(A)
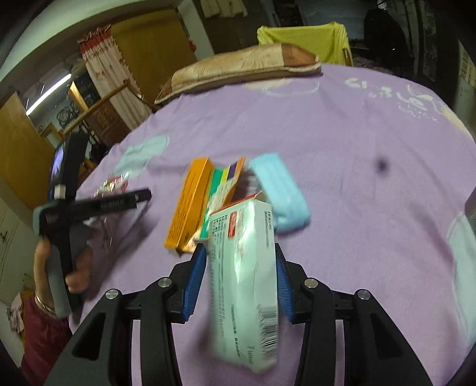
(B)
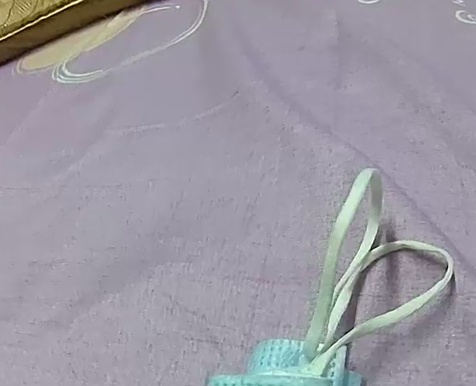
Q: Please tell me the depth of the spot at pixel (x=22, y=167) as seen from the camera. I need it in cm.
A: 26.8 cm
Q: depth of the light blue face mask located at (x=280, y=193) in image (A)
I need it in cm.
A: 15.2 cm
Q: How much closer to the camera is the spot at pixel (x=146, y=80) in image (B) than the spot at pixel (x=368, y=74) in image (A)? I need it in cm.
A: 4.8 cm
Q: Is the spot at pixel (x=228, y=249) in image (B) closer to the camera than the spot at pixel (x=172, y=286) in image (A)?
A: No
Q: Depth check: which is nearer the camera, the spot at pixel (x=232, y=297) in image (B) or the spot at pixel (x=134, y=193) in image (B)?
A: The spot at pixel (x=232, y=297) in image (B)
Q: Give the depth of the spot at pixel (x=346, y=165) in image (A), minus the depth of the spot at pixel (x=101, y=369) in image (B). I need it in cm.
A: 3.9 cm
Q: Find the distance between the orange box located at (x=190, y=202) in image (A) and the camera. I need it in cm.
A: 17.9 cm
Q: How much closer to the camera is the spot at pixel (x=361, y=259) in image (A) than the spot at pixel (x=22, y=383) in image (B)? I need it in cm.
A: 2.5 cm
